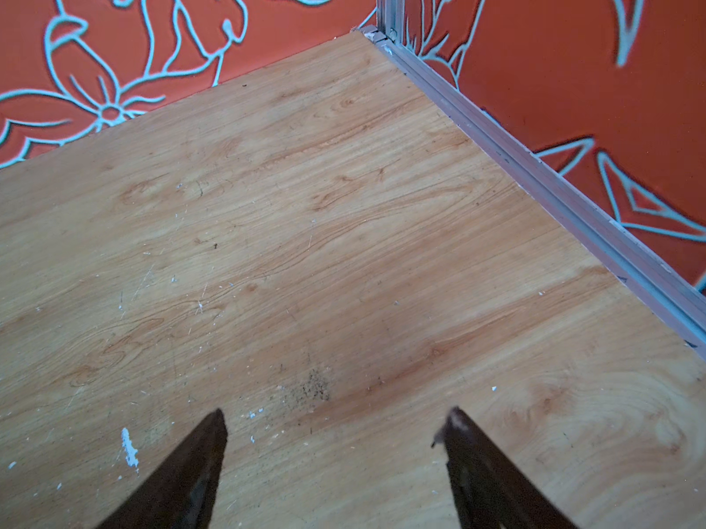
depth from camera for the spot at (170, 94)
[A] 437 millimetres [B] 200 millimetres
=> [A] 437 millimetres
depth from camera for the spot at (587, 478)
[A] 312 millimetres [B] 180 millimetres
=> [B] 180 millimetres
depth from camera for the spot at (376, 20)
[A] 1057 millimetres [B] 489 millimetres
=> [B] 489 millimetres
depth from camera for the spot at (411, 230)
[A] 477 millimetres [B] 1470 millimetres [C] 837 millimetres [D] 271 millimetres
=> [D] 271 millimetres
